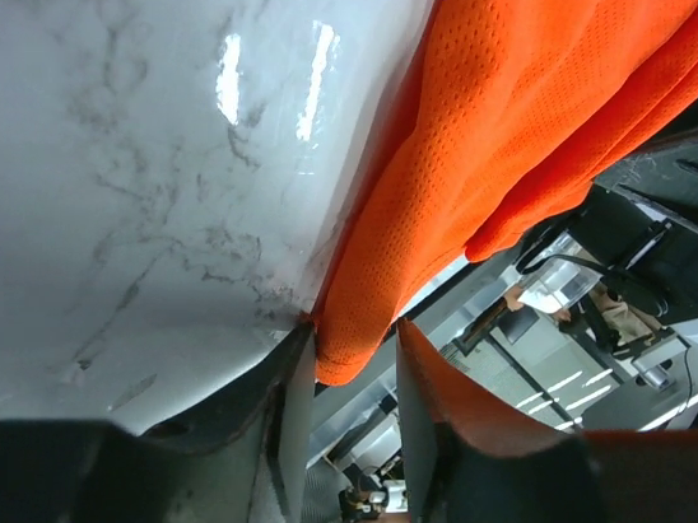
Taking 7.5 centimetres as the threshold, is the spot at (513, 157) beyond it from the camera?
yes

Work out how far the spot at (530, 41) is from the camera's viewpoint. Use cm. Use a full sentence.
The range from the camera to the spot at (530, 41) is 8.8 centimetres.

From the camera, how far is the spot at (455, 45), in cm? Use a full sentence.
The spot at (455, 45) sits 7.5 centimetres from the camera.

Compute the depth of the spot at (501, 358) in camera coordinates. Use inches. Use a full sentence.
In camera coordinates, the spot at (501, 358) has a depth of 147.1 inches.

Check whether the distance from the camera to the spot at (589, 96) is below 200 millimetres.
yes

